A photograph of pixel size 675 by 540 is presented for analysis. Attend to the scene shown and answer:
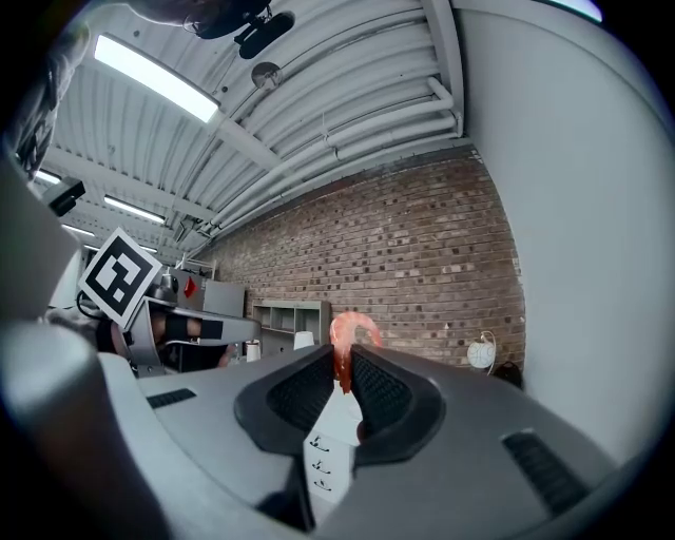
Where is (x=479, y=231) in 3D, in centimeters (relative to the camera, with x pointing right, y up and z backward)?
(89.6, 24.6, -84.9)

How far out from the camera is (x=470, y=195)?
35.42 inches

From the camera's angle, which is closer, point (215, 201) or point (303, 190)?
point (303, 190)

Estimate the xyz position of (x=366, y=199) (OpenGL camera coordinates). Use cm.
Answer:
(20.0, 58.8, -128.9)

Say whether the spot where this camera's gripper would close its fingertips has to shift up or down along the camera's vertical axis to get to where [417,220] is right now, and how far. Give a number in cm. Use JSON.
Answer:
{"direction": "up", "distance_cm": 39.8}

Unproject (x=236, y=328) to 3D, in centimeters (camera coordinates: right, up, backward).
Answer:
(-11.5, -6.5, -14.9)

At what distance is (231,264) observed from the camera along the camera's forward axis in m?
2.203

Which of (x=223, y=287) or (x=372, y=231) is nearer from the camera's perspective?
(x=372, y=231)

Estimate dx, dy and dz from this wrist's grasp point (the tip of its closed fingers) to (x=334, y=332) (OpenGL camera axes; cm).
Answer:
(0.0, 0.1, -1.7)

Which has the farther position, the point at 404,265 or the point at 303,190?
the point at 303,190

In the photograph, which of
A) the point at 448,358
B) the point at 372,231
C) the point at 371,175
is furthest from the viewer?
the point at 371,175

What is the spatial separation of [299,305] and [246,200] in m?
1.523

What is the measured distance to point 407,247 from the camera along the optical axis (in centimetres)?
106.5

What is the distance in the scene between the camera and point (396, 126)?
3.065ft

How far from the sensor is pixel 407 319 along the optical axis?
979mm

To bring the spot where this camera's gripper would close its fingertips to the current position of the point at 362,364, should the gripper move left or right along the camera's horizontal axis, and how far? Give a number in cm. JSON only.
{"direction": "right", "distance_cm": 2.0}

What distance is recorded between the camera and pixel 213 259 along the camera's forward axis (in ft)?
8.729

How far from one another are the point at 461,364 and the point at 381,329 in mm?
570

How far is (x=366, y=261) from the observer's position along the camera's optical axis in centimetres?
119.1

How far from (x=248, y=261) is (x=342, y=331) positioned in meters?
2.245

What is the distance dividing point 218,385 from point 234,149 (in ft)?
7.078

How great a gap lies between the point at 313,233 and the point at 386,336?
1.090 m

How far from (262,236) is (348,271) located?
4.415ft

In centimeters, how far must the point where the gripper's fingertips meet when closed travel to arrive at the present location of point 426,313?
101.2

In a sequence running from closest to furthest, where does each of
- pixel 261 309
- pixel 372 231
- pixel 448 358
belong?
pixel 448 358, pixel 372 231, pixel 261 309

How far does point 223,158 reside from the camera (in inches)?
54.29

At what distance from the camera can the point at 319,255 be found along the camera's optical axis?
4.618ft
